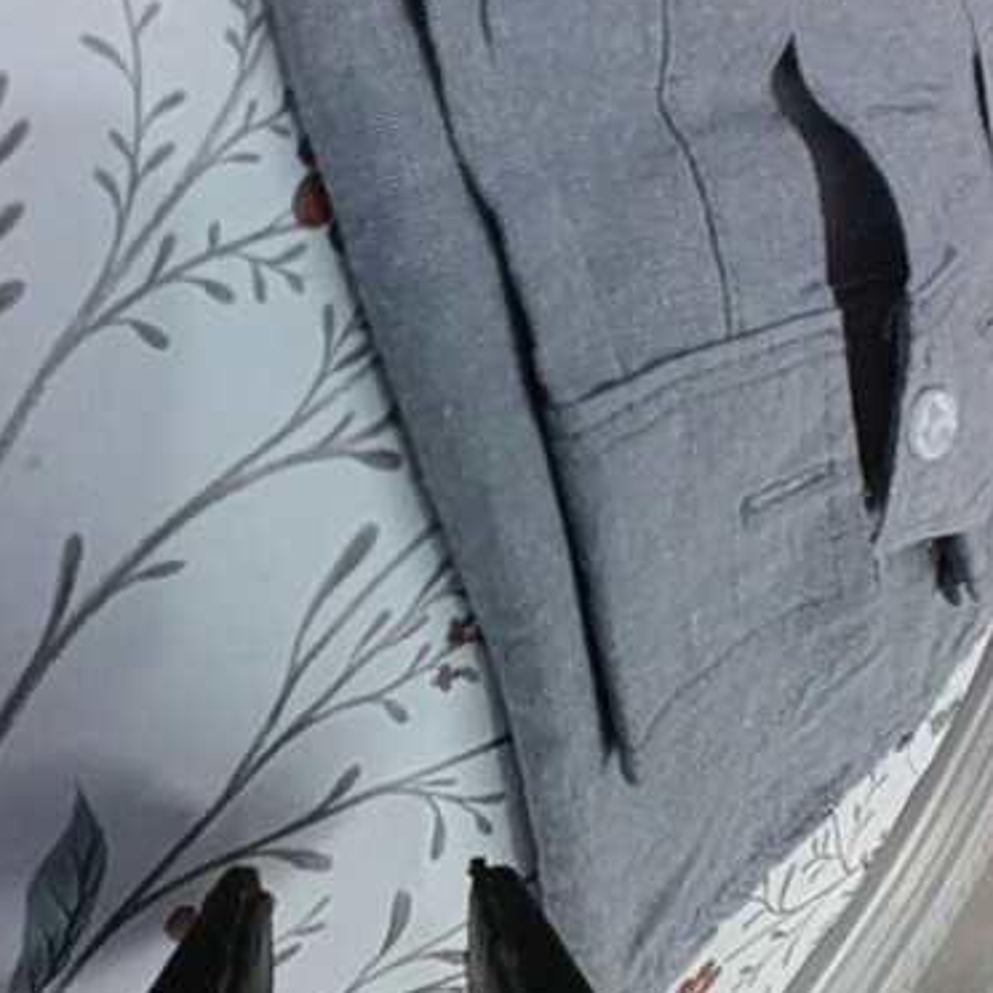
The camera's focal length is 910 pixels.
[request] Checking alignment with the grey cloth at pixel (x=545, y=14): does the arm go left or right?
[A] right
[B] left
[reply] A
[request] For the hand to aim right at the grey cloth, up or down according to its camera?
[A] down
[B] up
[reply] B
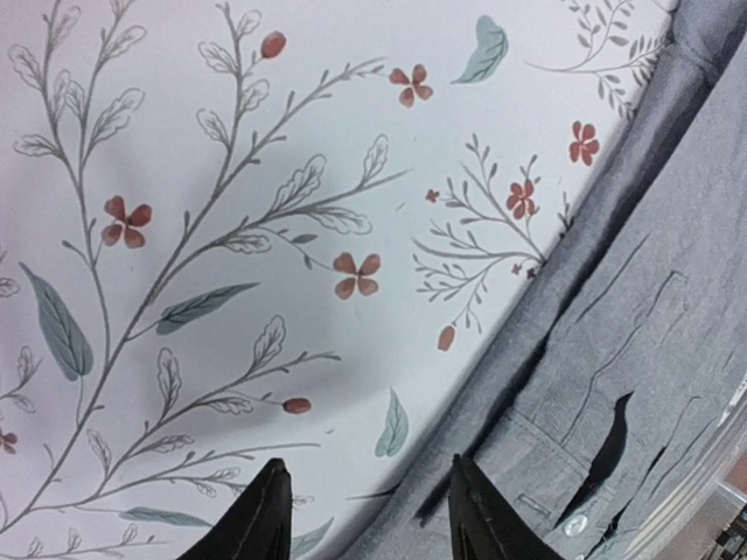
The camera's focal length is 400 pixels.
[request] Checking alignment with the grey cloth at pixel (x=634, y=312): does the arm go left or right?
[A] right
[B] left
[reply] A
[request] For the hand to aim right at the grey cloth, up or down according to its camera?
[A] down
[B] up
[reply] B
